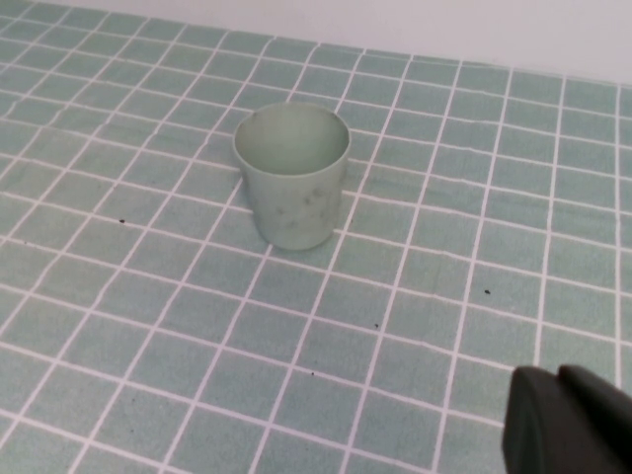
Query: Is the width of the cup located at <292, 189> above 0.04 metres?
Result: yes
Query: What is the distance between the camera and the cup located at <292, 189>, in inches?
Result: 14.7 inches
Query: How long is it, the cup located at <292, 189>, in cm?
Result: 10.3 centimetres
